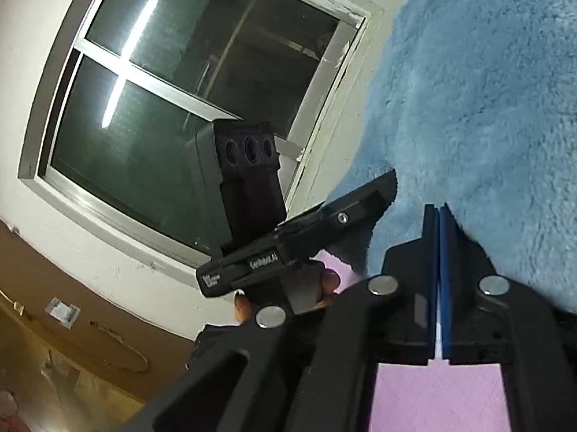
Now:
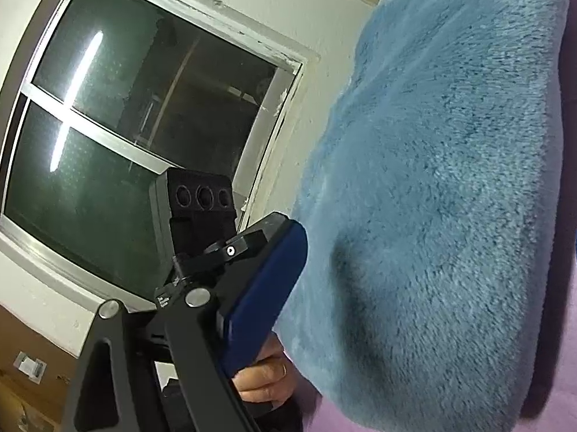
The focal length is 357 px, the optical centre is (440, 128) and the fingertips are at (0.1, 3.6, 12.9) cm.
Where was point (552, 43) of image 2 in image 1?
out of view
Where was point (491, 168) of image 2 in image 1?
out of view
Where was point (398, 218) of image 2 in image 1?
[521, 71]
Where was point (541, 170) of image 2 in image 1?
out of view
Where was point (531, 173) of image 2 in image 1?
out of view
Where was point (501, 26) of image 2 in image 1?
out of view
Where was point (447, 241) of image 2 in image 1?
out of view
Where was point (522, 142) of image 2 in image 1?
out of view
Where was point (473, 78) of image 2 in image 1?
out of view
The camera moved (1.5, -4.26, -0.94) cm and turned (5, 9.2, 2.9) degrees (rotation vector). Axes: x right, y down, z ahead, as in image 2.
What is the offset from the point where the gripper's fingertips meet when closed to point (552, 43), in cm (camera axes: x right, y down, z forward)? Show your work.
In image 1: out of view, so can't triangulate
Depth: about 13.4 cm
Right of the camera: about 4.4 cm
Down from the camera: about -3.4 cm
From the fingertips = (right, down, depth) - fingertips = (4.4, -3.4, 13.4) - (0.1, 3.6, 12.9) = (4.3, -7.0, 0.5) cm
Between the fingers? no
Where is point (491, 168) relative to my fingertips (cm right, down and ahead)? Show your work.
In image 1: out of view, so can't triangulate
Depth: about 11.8 cm
Right of the camera = (x - centre x) * depth / focal length = (491 - 440) * 11.8 / 357 = 1.7 cm
Down from the camera = (y - centre y) * depth / focal length = (168 - 128) * 11.8 / 357 = 1.3 cm
From the fingertips = (right, down, depth) - fingertips = (1.7, 1.3, 11.8) - (0.1, 3.6, 12.9) = (1.6, -2.3, -1.1) cm
Between the fingers? no
